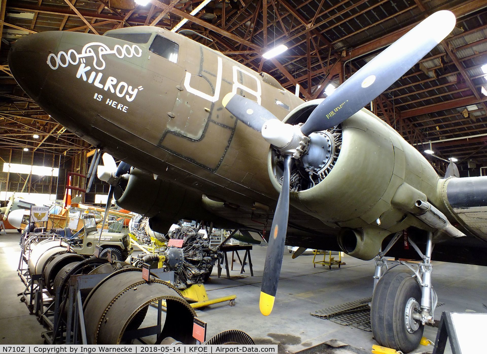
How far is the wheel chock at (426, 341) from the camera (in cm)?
514.5
